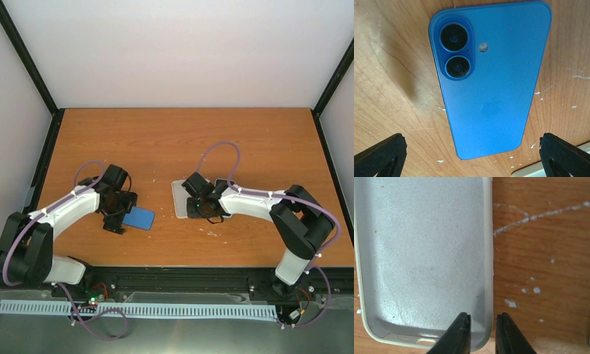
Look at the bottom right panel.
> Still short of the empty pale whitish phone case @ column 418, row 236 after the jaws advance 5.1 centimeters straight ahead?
nope
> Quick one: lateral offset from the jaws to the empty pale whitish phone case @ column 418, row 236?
left by 3.7 centimeters
